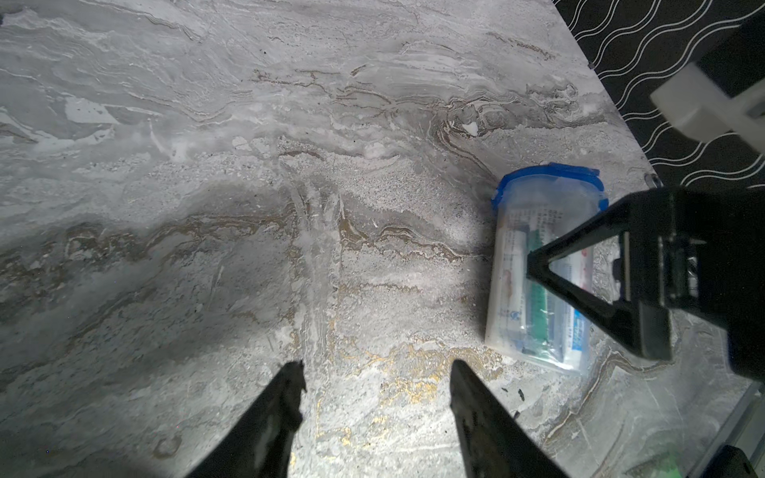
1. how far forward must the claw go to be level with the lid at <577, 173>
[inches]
6.1in.
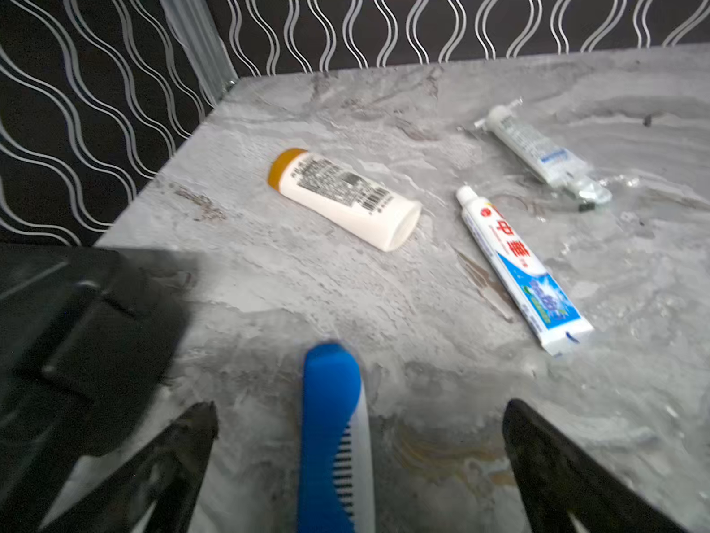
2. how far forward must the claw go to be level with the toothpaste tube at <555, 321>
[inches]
2.0in.
